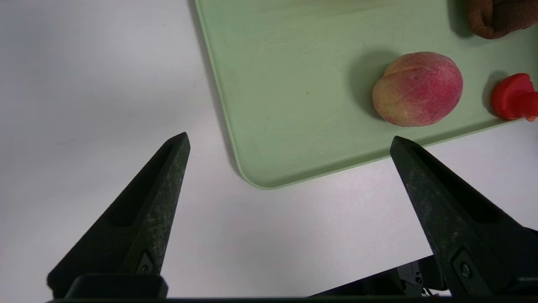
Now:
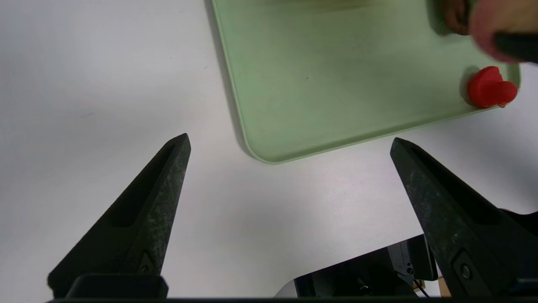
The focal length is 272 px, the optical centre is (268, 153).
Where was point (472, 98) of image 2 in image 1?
[496, 109]
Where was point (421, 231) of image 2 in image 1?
[430, 253]
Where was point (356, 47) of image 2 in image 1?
[362, 55]
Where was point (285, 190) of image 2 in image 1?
[282, 214]
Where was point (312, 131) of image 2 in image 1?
[312, 152]
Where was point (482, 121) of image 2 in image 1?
[507, 133]
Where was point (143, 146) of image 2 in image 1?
[129, 173]
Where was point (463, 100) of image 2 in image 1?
[486, 110]
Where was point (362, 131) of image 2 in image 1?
[368, 150]
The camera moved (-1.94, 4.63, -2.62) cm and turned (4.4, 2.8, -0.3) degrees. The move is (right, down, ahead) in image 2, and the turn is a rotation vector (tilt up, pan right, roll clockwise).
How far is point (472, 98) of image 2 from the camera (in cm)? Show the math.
In image 1: (496, 109)
Lens distortion: small
Corrected for the turn = (496, 109) rotated by (-4.4, -2.8, 0.3) degrees = (473, 133)
Parallax in y = 133 - 98 = 35 px
Pixels from centre = 133 - 153 = -20 px
Depth = (focal length · move down - pixels from centre · move ahead) / parallax = (272 · 4.63 - (-20) · (-2.62)) / 35 = (1259.36 - 52.4) / 35 = 1206.96 / 35 = 34.5 cm
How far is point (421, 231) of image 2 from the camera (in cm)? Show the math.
In image 1: (430, 253)
Lens distortion: small
Corrected for the turn = (430, 253) rotated by (-4.4, -2.8, 0.3) degrees = (417, 275)
Parallax in y = 275 - 231 = 44 px
Pixels from centre = 275 - 153 = 122 px
Depth = (focal length · move down - pixels from centre · move ahead) / parallax = (272 · 4.63 - 122 · (-2.62)) / 44 = (1259.36 - (-319.64)) / 44 = 1579 / 44 = 35.9 cm
